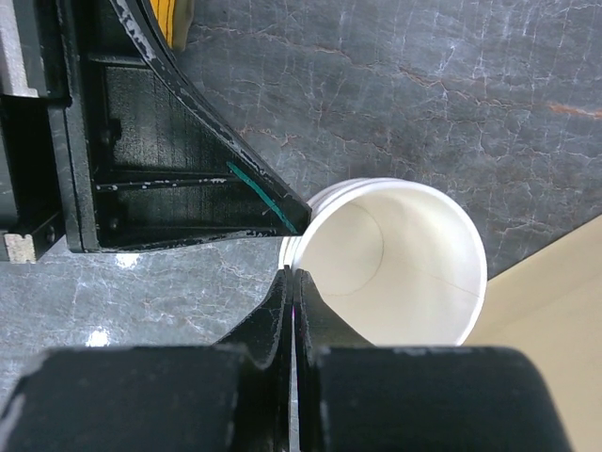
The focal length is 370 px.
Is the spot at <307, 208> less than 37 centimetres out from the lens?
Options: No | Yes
Yes
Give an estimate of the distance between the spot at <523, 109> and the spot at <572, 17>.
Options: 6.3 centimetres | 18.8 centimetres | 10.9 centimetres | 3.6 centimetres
6.3 centimetres
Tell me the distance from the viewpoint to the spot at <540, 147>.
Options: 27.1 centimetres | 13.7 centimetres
27.1 centimetres
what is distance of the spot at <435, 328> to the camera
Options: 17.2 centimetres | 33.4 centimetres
17.2 centimetres
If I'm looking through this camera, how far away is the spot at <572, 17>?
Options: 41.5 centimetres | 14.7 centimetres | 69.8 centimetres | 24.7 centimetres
24.7 centimetres
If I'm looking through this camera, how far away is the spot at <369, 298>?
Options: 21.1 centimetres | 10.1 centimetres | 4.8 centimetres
21.1 centimetres
